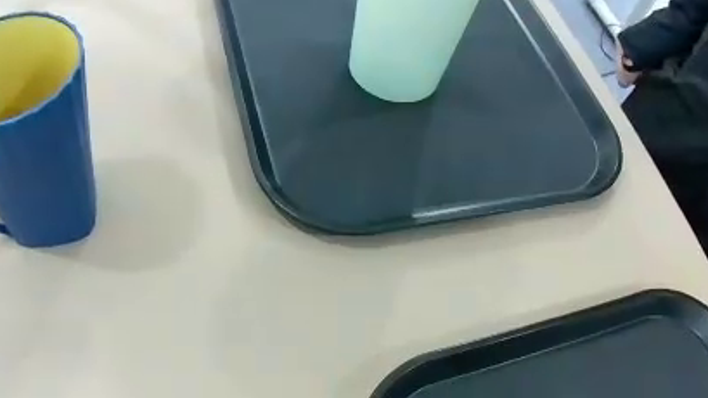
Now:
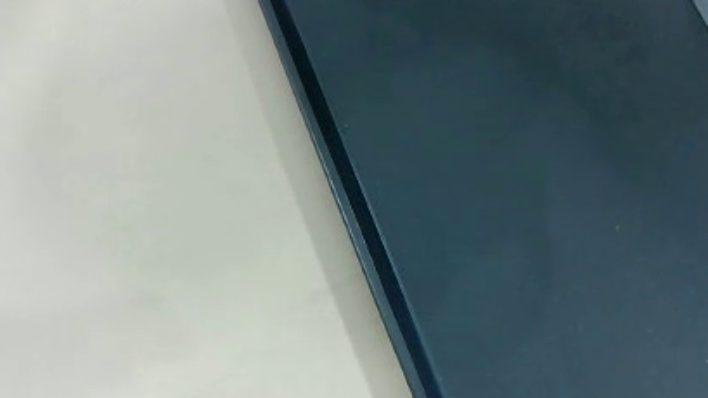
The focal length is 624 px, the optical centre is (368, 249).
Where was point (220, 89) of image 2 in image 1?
out of view
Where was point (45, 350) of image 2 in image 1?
out of view
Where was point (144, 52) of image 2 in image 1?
out of view
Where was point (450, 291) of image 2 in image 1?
out of view
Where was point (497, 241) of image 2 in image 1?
out of view
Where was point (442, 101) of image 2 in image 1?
out of view
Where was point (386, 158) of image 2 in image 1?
out of view
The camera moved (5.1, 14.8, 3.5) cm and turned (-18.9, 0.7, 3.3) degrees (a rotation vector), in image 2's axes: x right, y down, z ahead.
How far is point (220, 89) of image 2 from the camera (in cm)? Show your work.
Same point in image 1: out of view, so can't triangulate
Estimated depth ≈ 26.3 cm
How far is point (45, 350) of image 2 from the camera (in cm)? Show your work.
Same point in image 1: out of view, so can't triangulate
Estimated depth ≈ 22.8 cm
